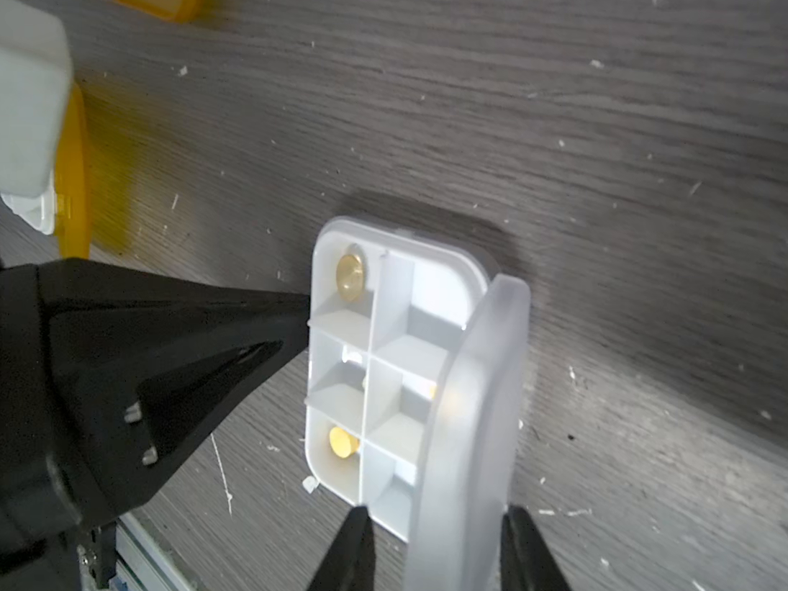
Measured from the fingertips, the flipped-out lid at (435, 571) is 0.008 metres away.
